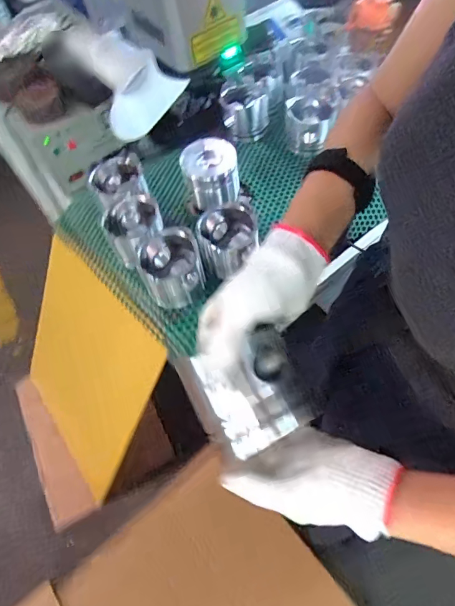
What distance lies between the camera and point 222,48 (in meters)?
0.45

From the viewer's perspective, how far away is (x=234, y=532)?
49.70 inches

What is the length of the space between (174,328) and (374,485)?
376 millimetres

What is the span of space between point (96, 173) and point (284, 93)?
449 mm

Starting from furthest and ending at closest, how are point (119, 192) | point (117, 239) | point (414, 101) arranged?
point (119, 192), point (117, 239), point (414, 101)

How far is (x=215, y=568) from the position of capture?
3.942 ft

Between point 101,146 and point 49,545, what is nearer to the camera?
point 101,146

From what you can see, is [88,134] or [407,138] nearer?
[407,138]

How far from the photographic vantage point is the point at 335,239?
366 mm

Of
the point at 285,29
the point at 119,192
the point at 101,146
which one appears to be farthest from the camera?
the point at 285,29

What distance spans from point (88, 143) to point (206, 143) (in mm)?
249

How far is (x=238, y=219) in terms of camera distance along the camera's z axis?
65.8 centimetres

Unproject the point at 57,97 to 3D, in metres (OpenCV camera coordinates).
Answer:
(-0.297, -0.360, 0.699)

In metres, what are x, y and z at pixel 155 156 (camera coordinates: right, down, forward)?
(-0.153, -0.315, 0.859)

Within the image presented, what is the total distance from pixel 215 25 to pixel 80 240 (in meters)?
0.45

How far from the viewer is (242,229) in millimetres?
667

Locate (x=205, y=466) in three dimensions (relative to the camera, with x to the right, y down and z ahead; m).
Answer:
(-0.061, 0.464, 1.238)

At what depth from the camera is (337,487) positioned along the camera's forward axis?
34.2cm

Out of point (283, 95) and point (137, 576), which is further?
point (137, 576)

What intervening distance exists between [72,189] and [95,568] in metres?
0.93

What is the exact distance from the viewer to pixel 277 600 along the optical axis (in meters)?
1.22

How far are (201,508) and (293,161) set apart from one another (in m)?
0.99

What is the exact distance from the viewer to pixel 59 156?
0.76 m
